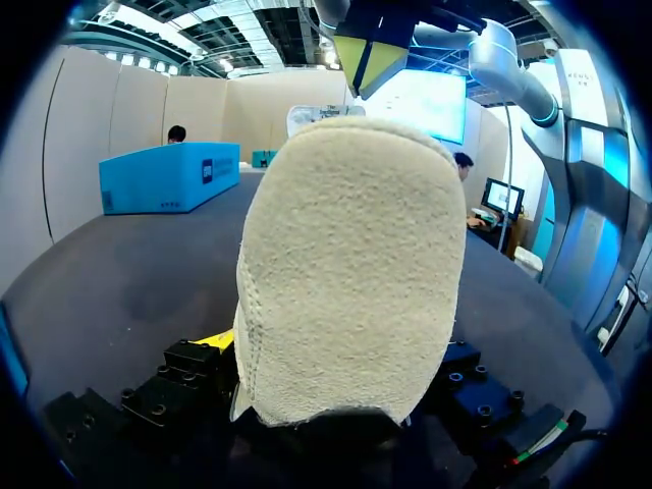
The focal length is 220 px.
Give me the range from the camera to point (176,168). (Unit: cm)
31.9

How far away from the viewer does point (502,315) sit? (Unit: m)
0.168

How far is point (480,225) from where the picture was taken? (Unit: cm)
163.6

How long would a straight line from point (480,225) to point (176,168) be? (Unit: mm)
2196

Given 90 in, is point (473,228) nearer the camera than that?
Yes

